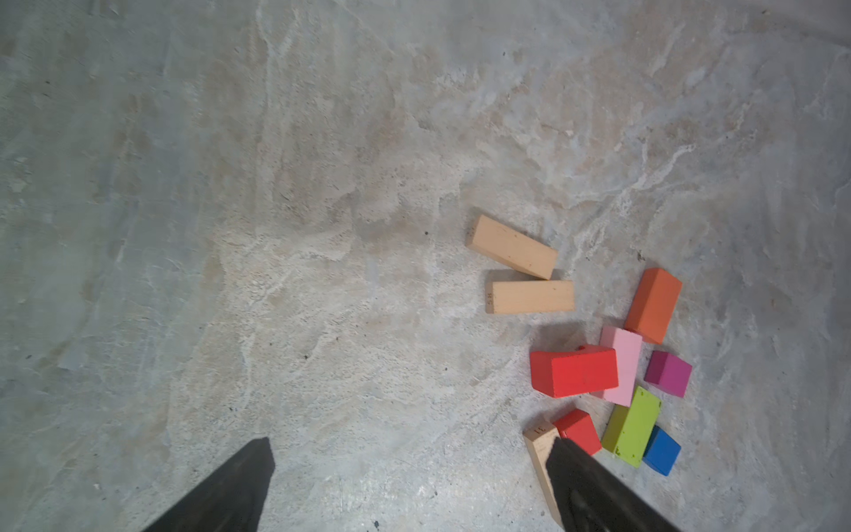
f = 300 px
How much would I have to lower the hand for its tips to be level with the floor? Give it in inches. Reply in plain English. The tips are 5.5 inches up.
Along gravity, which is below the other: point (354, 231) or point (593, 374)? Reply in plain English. Point (354, 231) is lower.
